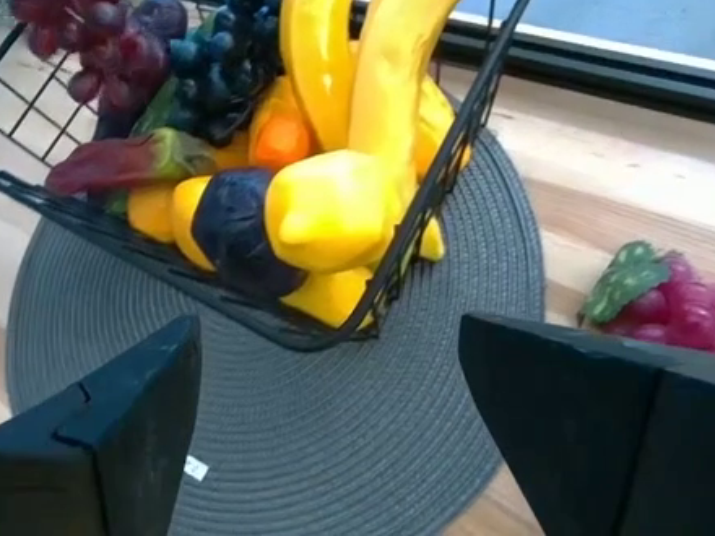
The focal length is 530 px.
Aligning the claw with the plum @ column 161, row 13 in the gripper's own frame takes 3.7 in left and 3.0 in up.
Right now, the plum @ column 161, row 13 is 12.2 in from the gripper tips.
